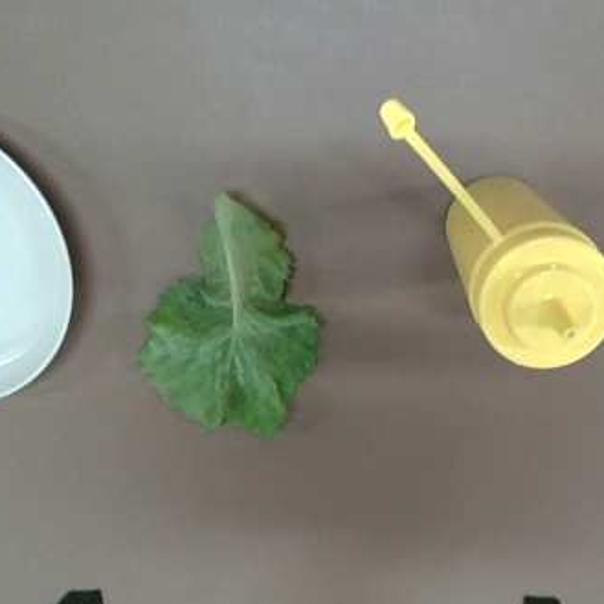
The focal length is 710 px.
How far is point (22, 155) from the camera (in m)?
0.449
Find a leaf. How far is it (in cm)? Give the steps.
Position in the image: (228, 351)
Endpoints: (174, 286), (313, 367)
Apparent span = √((313 - 174)² + (367 - 286)²) = 161 px
True span ≈ 11.0 cm
Depth = focal length × true span / apparent span = 710 × 11.0 / 161 = 48.5 cm
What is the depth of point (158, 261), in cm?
47.6
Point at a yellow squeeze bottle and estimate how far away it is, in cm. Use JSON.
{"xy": [538, 283], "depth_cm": 30.0}
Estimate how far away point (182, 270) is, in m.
0.479
